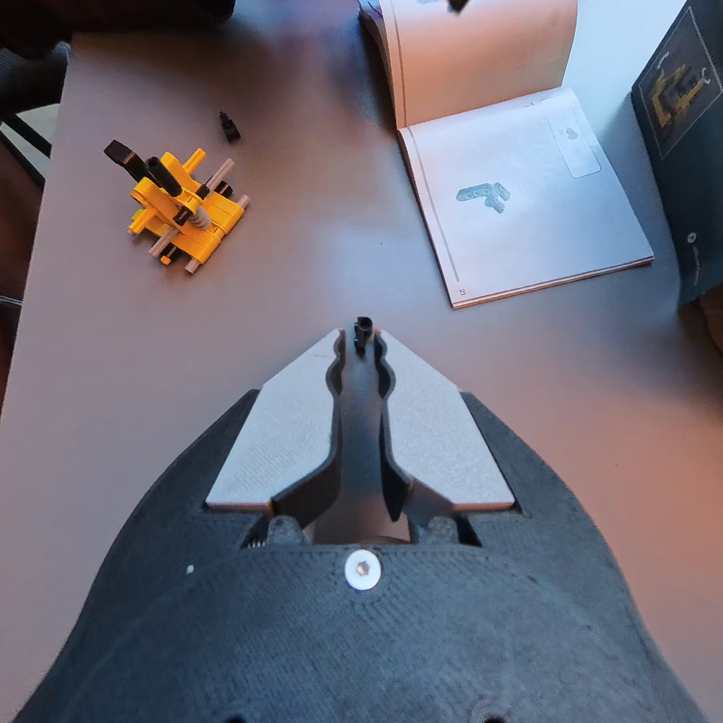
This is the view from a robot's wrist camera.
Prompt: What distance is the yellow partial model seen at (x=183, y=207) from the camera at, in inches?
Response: ~5.9 in

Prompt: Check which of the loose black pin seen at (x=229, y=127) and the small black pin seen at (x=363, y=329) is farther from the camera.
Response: the loose black pin

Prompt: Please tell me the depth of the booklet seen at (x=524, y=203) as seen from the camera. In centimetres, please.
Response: ~16.5 cm

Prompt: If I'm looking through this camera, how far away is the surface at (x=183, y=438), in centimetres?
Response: ~15.2 cm

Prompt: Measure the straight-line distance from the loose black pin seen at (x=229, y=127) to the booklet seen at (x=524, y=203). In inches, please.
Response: ~7.3 in

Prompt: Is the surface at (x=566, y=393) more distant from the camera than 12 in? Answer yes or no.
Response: no

